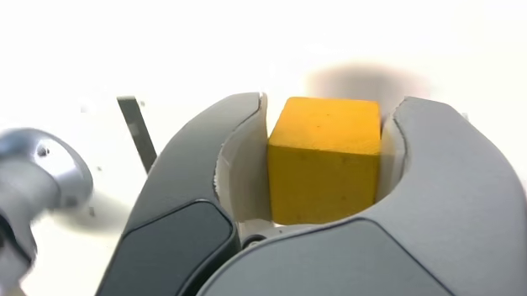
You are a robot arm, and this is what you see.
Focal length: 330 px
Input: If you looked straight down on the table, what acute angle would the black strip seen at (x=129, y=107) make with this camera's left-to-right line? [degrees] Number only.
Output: 79
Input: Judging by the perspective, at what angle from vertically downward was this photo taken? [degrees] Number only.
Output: 34
